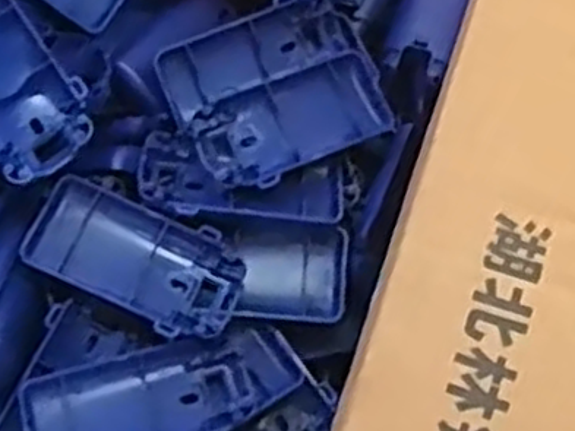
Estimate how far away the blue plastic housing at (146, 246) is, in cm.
43.8
